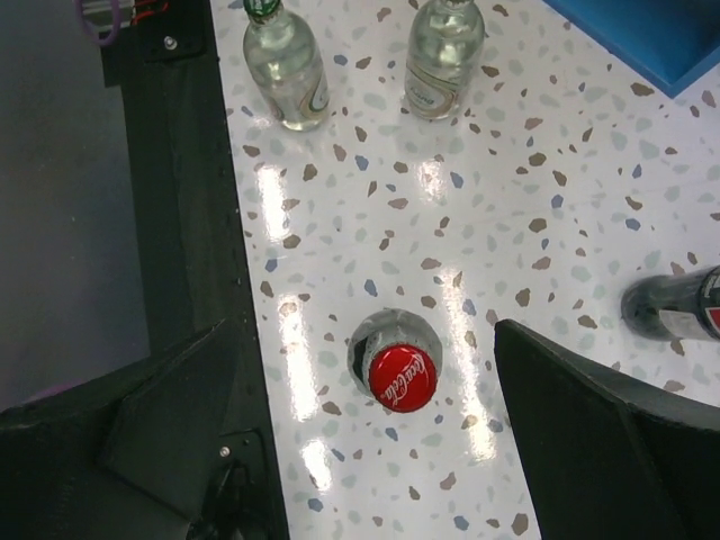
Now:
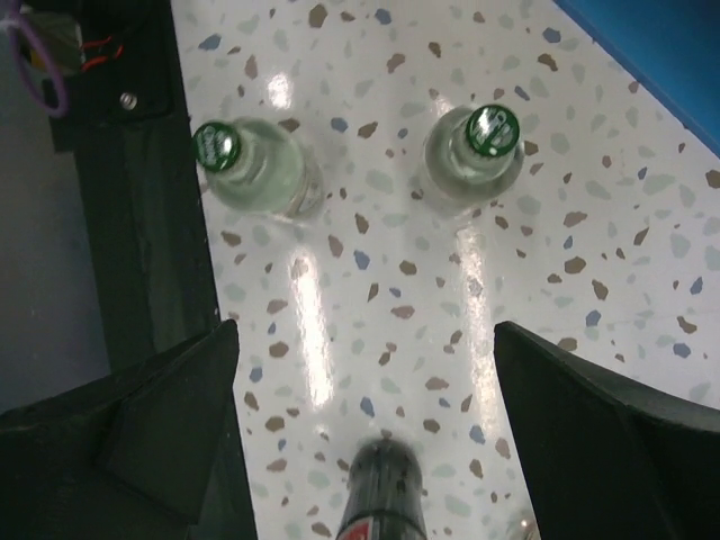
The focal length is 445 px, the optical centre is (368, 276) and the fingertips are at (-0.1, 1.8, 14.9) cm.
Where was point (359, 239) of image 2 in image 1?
[359, 146]
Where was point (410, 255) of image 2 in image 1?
[401, 157]
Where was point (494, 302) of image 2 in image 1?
[474, 191]
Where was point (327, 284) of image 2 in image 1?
[333, 183]
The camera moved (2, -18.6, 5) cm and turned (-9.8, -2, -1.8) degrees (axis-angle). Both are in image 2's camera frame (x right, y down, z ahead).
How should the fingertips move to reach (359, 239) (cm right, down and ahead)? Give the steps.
In image 1: (359, 146)
Lens distortion: small
Without the rotation = (359, 146) rotated by (9.8, 2, 1.8) degrees = (380, 58)
Shift in y = 58 - 239 = -181 px
Pixels from centre = 58 - 276 = -218 px
Depth = (focal length * move down - pixels from centre * move ahead) / shift = (445 * (-18.6) - (-218) * 5) / (-181) = (-8277 - (-1090)) / (-181) = -7187 / (-181) = 39.7 cm
Right of the camera = (x - centre x) * depth / focal length = (359 - 368) * 39.7 / 445 = -0.8 cm
Down from the camera = (y - centre y) * depth / focal length = (239 - 276) * 39.7 / 445 = -3.3 cm
Offset = (right, down, depth) - fingertips = (-0.8, -3.3, 39.7) - (-0.1, 1.8, 14.9) = (-0.7, -5.1, 24.8) cm
Between the fingers? no
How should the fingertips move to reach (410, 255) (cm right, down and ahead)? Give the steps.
In image 1: (401, 157)
Lens distortion: small
Without the rotation = (401, 157) rotated by (9.8, 2, 1.8) degrees = (425, 72)
Shift in y = 72 - 255 = -183 px
Pixels from centre = 72 - 276 = -204 px
Depth = (focal length * move down - pixels from centre * move ahead) / shift = (445 * (-18.6) - (-204) * 5) / (-183) = (-8277 - (-1020)) / (-183) = -7257 / (-183) = 39.7 cm
Right of the camera = (x - centre x) * depth / focal length = (410 - 368) * 39.7 / 445 = 3.7 cm
Down from the camera = (y - centre y) * depth / focal length = (255 - 276) * 39.7 / 445 = -1.9 cm
Offset = (right, down, depth) - fingertips = (3.7, -1.9, 39.7) - (-0.1, 1.8, 14.9) = (3.8, -3.7, 24.8) cm
Between the fingers? no
